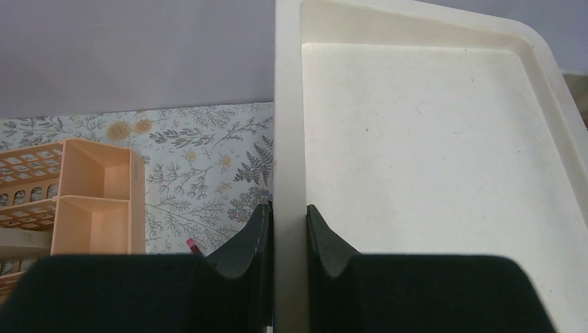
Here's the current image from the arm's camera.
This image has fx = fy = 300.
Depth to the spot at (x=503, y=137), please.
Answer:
0.191 metres
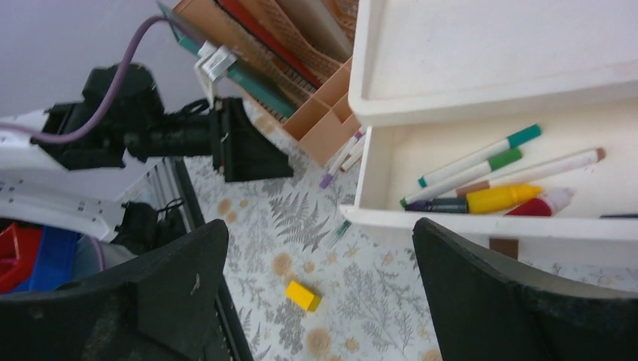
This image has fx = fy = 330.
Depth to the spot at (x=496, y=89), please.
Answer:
0.257 metres
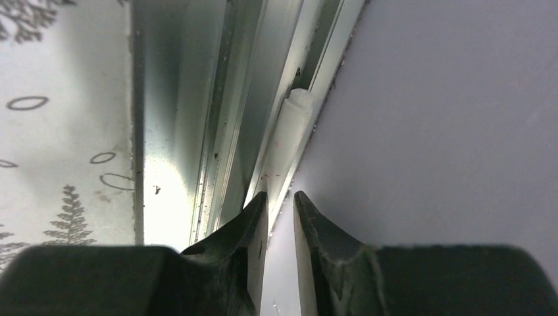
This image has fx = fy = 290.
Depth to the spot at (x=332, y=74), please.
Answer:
0.121 metres
